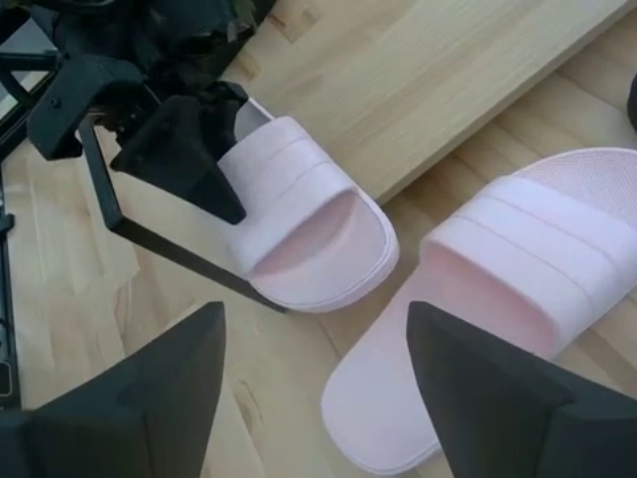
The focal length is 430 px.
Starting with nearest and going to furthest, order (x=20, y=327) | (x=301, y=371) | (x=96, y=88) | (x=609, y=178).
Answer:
(x=96, y=88), (x=609, y=178), (x=301, y=371), (x=20, y=327)

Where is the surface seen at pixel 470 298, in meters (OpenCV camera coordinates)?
(0.089, 0.035, 0.261)

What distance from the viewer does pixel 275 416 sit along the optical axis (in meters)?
0.320

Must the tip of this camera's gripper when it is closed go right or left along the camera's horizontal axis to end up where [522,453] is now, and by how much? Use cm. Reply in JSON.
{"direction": "right", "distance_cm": 3.0}

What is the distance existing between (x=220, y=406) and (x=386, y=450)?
0.483 ft

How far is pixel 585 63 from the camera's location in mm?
333

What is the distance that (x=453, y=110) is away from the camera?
31.4cm

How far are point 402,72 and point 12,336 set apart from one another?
20.70 inches

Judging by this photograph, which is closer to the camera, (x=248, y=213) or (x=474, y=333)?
(x=474, y=333)

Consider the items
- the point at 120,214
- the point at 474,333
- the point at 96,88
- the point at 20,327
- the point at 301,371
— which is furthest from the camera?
the point at 20,327

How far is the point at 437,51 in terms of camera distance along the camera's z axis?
13.39 inches

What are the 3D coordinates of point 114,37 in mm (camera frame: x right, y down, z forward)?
(-119, -118, 241)

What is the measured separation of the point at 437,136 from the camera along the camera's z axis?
12.25 inches

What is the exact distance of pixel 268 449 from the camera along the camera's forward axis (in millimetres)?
313

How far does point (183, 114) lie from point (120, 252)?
28.1 centimetres

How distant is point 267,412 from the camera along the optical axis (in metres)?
0.324

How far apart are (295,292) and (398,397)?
90 mm

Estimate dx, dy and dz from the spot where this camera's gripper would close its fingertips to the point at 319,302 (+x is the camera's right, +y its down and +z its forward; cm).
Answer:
(-0.1, 1.9, 15.2)

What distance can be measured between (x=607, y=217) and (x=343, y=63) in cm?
23.6

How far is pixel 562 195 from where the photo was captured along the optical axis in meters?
0.255

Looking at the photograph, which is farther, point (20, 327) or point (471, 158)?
point (20, 327)

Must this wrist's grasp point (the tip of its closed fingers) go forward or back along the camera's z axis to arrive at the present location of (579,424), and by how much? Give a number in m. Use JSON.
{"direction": "back", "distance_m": 0.052}

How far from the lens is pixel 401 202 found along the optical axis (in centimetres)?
34.9

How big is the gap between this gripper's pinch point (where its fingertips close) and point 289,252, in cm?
16.6

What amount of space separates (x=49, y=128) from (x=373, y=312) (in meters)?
0.239

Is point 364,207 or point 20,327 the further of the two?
point 20,327

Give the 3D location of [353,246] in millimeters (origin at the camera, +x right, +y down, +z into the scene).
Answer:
(21, 5, 263)
